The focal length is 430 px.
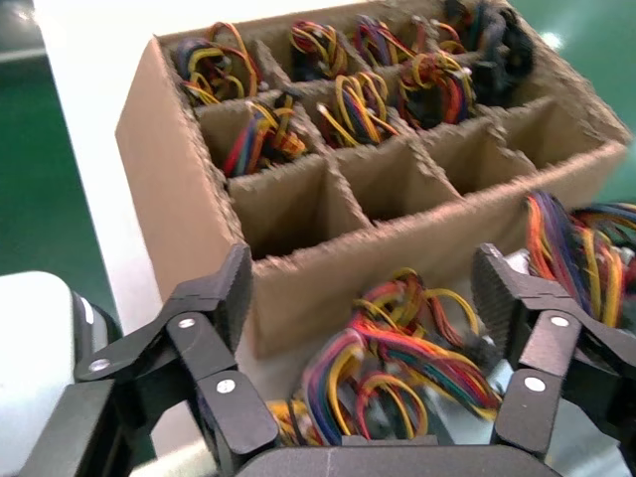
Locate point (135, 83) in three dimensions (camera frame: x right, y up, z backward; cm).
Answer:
(-17.6, 14.9, -42.4)

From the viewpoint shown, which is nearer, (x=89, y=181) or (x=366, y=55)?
(x=366, y=55)

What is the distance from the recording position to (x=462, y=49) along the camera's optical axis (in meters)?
0.49

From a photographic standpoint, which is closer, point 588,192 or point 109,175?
point 588,192

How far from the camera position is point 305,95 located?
0.42m

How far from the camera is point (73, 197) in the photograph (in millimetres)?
1496

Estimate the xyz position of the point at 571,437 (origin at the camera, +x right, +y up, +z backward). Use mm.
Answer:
(273, -215, -451)

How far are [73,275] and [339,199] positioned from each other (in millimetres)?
1279

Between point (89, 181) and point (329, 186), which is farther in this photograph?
point (89, 181)

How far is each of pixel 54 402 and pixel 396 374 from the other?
886 mm

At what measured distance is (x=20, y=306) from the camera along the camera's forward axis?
3.240 feet

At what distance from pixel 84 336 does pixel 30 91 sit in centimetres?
112.1

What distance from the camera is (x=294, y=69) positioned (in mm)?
451

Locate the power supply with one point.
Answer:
(385,373)

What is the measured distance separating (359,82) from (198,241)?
20.9 centimetres

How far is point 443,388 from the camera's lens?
0.30 metres

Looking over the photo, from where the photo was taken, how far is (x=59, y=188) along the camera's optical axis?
1.50m

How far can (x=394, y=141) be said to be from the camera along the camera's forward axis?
0.41 meters
